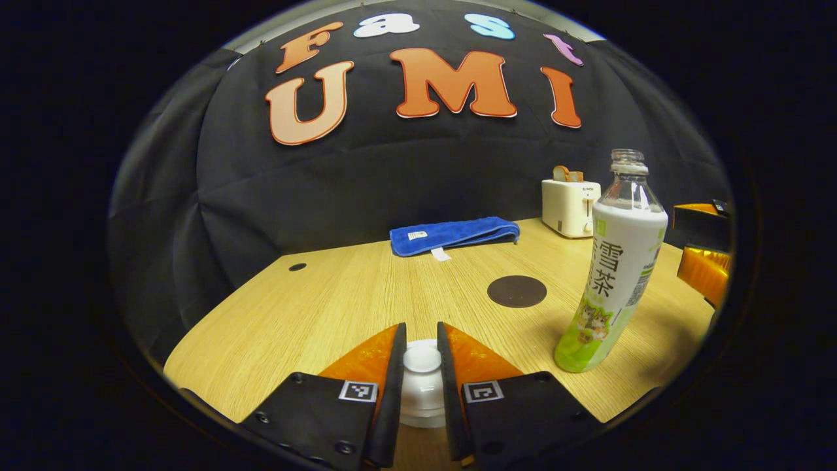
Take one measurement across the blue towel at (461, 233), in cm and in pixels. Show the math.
True size: about 34.8 cm
Endpoints: (391, 243), (518, 226)
Size in the image = sqrt((518 - 391)^2 + (243 - 226)^2) = 128 px
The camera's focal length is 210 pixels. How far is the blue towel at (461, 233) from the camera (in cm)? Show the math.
Distance from the camera = focal length * true size / size in the image = 210 * 34.8 / 128 = 57.1 cm
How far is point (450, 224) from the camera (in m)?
0.607
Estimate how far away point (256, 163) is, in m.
0.468
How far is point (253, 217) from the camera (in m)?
0.535
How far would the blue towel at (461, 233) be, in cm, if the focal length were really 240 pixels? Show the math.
Distance from the camera = focal length * true size / size in the image = 240 * 34.8 / 128 = 65.2 cm
